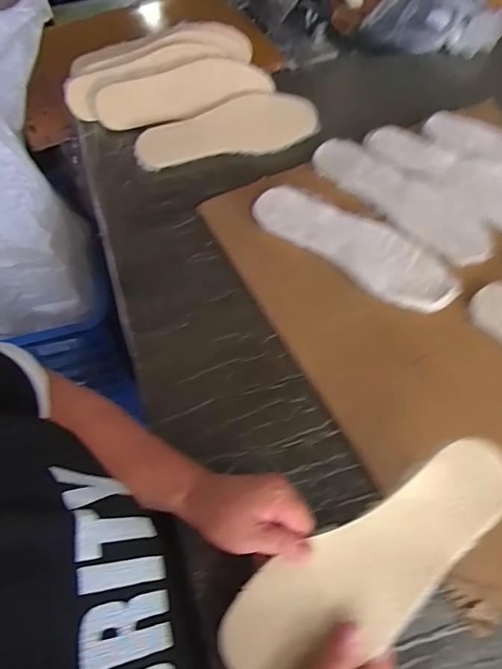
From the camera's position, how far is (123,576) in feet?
0.994

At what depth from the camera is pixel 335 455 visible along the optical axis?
0.512 m

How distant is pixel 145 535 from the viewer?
33.4 cm

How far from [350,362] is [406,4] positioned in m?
0.689

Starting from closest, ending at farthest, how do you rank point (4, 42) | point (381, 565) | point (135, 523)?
point (135, 523) → point (381, 565) → point (4, 42)

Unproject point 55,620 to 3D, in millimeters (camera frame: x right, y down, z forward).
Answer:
(-107, 156, 259)

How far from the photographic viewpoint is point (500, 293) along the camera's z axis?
0.592 m

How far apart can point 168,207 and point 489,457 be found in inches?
20.35

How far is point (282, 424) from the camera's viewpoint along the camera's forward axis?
52.7cm

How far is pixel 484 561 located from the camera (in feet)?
1.485

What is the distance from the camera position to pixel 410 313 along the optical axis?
0.584m

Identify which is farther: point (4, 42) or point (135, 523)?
point (4, 42)

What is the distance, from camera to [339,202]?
688mm

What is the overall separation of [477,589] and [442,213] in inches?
18.30

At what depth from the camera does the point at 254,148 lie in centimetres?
74.3

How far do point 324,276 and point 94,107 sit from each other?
0.459m

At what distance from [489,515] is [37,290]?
711 mm

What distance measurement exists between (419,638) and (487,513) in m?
0.139

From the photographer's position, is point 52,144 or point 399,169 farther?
point 52,144

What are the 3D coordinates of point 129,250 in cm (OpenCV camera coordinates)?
(-16.6, -11.5, 64.8)

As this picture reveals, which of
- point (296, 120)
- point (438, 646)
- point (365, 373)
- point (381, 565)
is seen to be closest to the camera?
point (381, 565)

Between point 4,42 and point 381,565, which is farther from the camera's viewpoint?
point 4,42

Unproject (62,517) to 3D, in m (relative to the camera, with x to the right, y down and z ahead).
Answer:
(-0.116, 0.113, 0.291)
